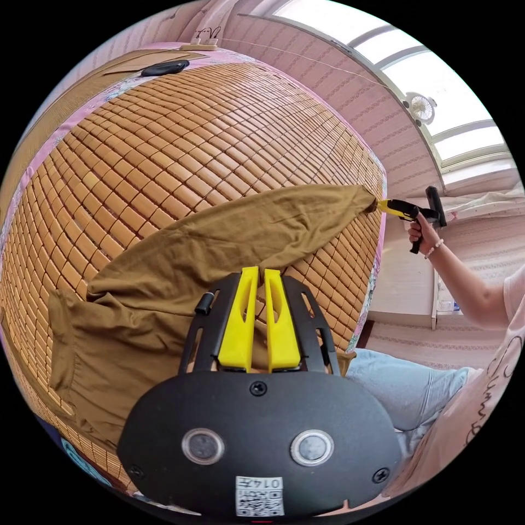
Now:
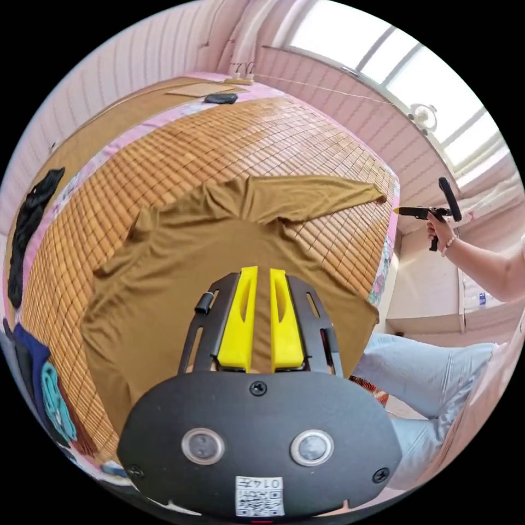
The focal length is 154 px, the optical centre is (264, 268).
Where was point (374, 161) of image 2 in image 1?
[363, 150]
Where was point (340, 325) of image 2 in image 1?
hidden
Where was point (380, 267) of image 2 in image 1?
[365, 304]
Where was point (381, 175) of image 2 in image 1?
[370, 169]
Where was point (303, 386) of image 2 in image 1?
on the gripper
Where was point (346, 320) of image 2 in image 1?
hidden
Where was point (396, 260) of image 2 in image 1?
hidden
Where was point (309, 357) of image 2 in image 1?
on the gripper
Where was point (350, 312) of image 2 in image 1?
hidden
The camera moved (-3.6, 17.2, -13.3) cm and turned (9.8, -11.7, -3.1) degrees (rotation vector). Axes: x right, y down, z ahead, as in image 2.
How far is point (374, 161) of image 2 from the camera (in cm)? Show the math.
In image 1: (363, 150)
Lens distortion: too large to triangulate
Depth by eye ≈ 61.8 cm
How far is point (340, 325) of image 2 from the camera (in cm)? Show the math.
In image 1: hidden, so can't triangulate
Depth by eye ≈ 31.0 cm
